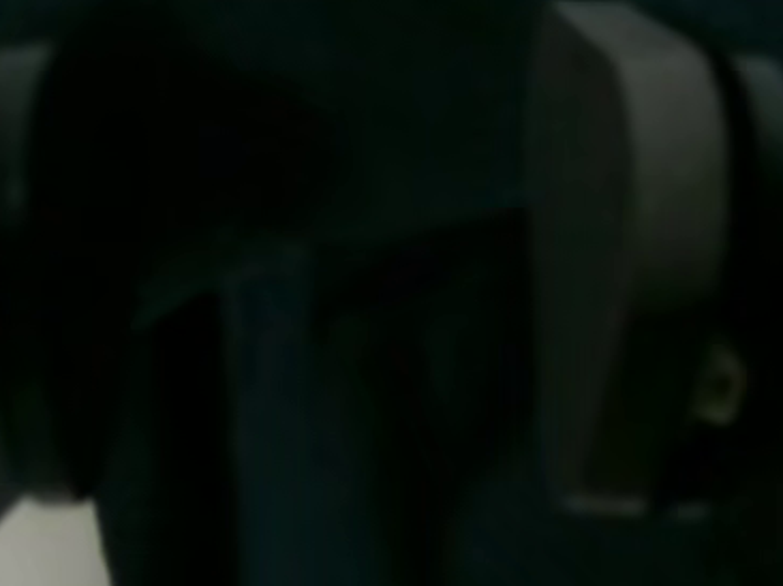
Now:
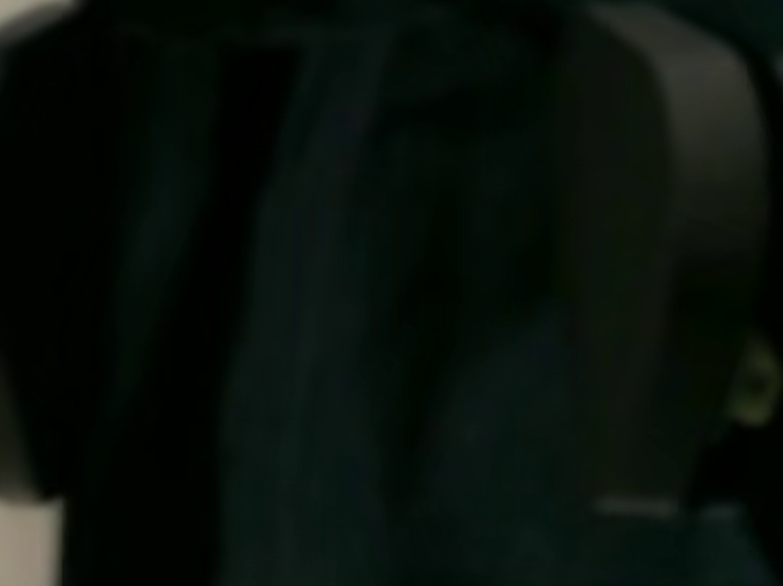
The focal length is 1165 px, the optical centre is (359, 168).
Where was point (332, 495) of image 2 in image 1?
out of view
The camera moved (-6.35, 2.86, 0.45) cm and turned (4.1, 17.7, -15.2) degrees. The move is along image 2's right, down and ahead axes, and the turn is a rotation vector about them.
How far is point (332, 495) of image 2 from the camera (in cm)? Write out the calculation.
Match in image 1: out of view, so can't triangulate
Depth ≈ 13.9 cm
